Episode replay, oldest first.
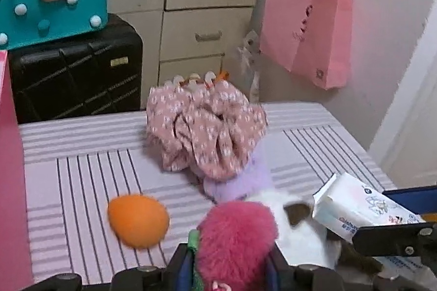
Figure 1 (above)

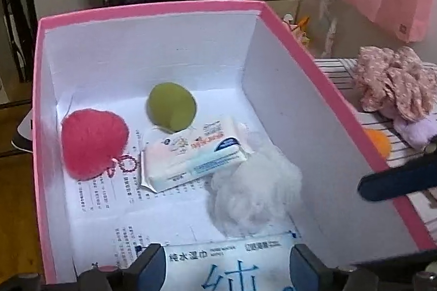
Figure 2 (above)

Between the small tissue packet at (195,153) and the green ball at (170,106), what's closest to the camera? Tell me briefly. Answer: the small tissue packet
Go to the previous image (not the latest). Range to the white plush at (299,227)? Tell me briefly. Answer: The camera is 23.1 centimetres from the white plush at (299,227).
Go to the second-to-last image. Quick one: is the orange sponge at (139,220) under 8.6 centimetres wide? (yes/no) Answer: yes
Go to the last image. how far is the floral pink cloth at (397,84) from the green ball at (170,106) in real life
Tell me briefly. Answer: About 24.6 centimetres, straight-line.
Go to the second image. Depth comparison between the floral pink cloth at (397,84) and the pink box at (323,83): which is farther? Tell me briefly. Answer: It's the floral pink cloth.
